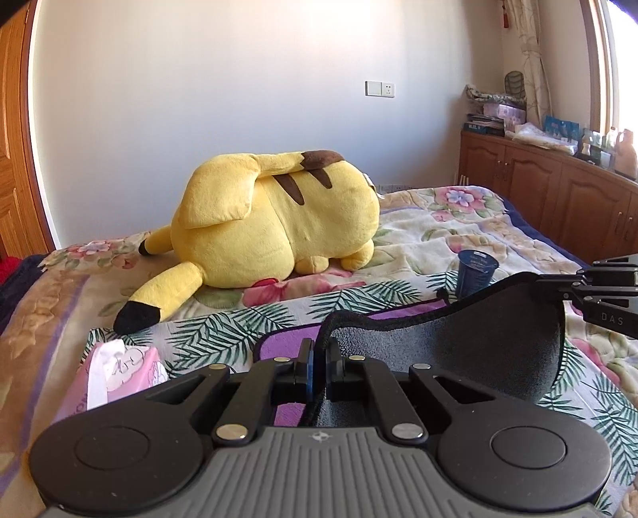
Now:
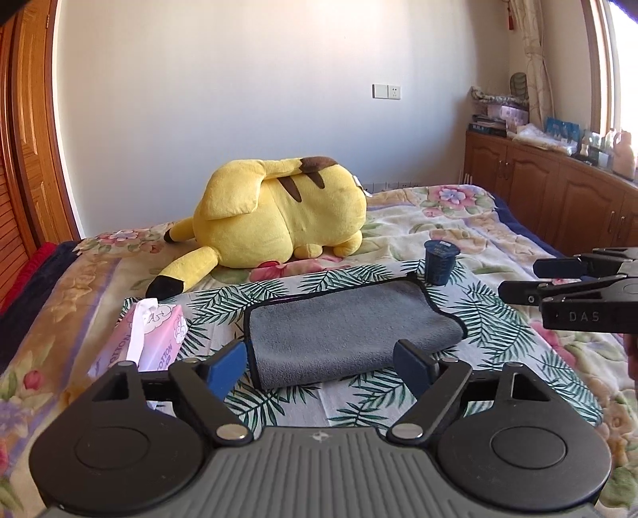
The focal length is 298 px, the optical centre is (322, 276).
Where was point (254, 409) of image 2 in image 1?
hidden
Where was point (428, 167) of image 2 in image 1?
[422, 168]
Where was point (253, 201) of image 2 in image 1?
[245, 204]
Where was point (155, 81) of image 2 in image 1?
[134, 77]
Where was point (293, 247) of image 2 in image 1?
[295, 261]
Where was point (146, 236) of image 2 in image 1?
[119, 248]
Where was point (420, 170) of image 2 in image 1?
[415, 171]
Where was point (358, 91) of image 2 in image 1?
[349, 88]
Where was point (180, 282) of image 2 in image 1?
[156, 309]
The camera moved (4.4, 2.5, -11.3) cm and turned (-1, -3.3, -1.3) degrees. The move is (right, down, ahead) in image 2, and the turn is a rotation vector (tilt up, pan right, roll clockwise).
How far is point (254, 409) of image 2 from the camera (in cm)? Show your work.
In image 1: hidden, so can't triangulate
Depth ≈ 30.5 cm
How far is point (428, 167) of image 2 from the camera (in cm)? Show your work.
In image 1: (422, 168)
Lens distortion: too large to triangulate
Depth ≈ 168.3 cm
